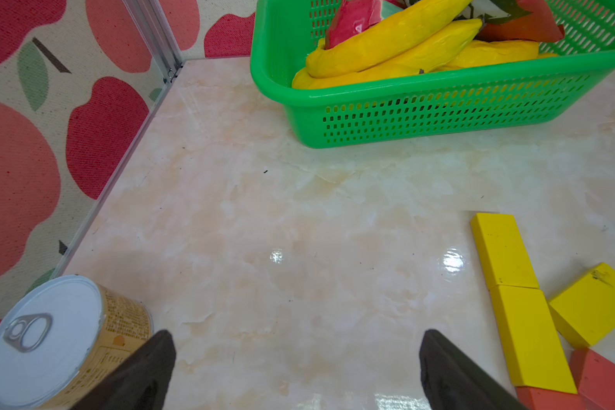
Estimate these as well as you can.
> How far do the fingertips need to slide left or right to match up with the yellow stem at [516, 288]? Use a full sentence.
The lateral move that lines the hand up with the yellow stem at [516, 288] is 0.16 meters right.
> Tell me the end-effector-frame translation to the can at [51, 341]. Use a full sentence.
The TCP reaches the can at [51, 341] after a tool-frame translation of 0.16 meters left, 0.06 meters down and 0.05 meters forward.
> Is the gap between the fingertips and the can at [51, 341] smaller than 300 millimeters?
Yes.
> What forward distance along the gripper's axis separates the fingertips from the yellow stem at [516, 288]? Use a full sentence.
Along where the gripper points, the separation between its tips and the yellow stem at [516, 288] is 0.08 meters.
